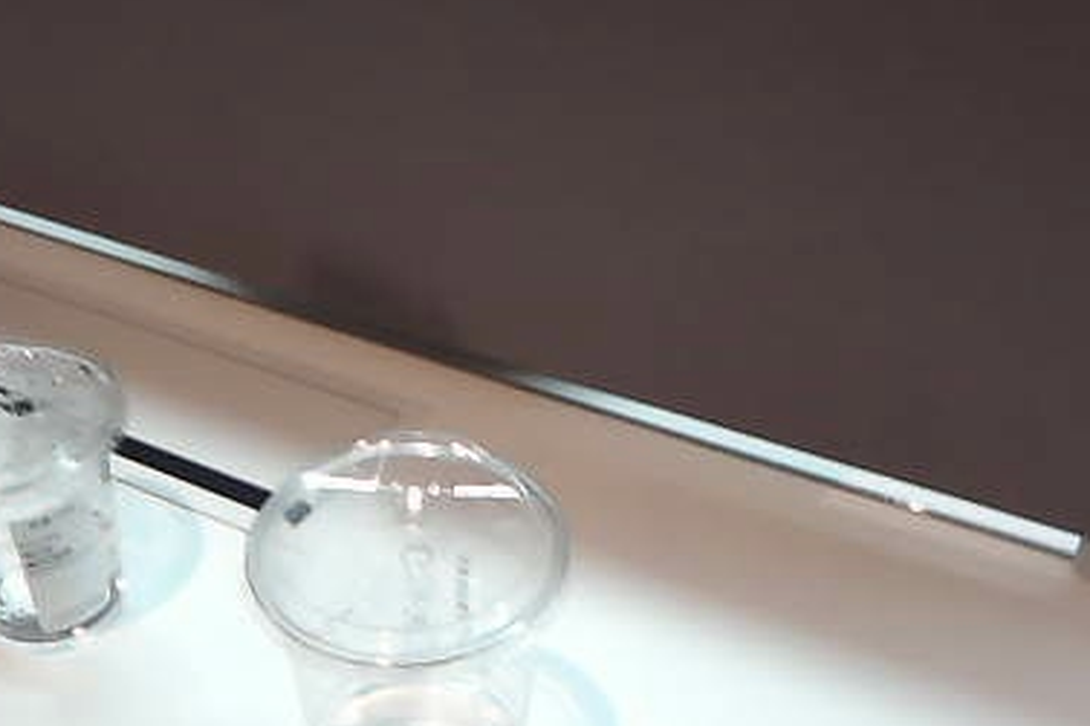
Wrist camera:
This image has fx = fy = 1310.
the cup lid near (412,551) measured width (centimeters) = 9.3
